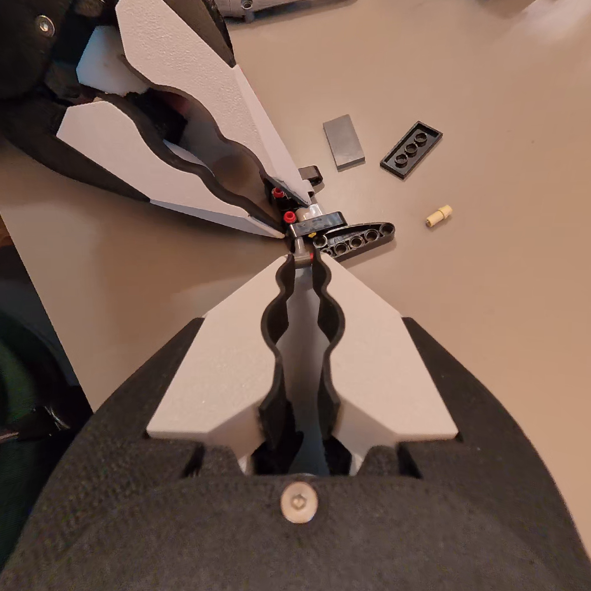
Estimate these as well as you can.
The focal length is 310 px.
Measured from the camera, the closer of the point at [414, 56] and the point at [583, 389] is the point at [583, 389].
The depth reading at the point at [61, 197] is 8.5 in.
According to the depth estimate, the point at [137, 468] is 2.3 in from the camera.
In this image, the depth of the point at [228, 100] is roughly 4.9 in.
